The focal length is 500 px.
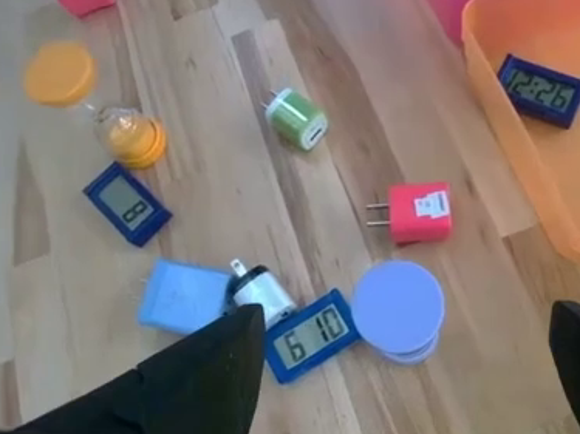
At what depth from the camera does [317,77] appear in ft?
1.331

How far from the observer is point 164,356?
82 millimetres

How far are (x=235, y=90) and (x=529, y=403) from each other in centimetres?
31.9

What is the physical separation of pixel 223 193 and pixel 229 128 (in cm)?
5.6

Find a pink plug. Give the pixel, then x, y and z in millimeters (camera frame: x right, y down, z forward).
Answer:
[418,213], at (82, -2, 310)

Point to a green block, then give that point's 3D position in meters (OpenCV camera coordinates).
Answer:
[296, 119], at (0.006, -0.069, 0.363)

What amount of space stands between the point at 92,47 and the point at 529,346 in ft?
1.439

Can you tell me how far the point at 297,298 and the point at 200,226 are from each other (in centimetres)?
9.5

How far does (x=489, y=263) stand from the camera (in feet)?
1.044

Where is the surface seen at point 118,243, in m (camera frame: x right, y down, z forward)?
(-0.127, 0.020, 0.400)

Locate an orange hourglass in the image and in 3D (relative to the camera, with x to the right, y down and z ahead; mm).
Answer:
(61, 73), at (-139, -89, 337)

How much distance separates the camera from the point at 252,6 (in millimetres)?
448

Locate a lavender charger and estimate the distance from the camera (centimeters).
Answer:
(187, 297), 33.9 centimeters

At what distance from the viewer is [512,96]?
0.341 meters

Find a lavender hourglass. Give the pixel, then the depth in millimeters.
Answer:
(398, 305), 229 millimeters

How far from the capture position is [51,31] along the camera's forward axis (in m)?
0.498

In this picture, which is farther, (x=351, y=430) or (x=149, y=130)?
(x=149, y=130)

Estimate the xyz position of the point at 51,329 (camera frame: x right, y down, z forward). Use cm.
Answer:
(-17.0, 8.2, 38.9)

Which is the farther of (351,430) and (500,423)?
(351,430)

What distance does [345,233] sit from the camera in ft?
1.160

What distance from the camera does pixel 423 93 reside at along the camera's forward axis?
0.376 meters

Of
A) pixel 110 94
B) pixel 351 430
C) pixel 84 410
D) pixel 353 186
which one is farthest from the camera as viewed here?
pixel 110 94
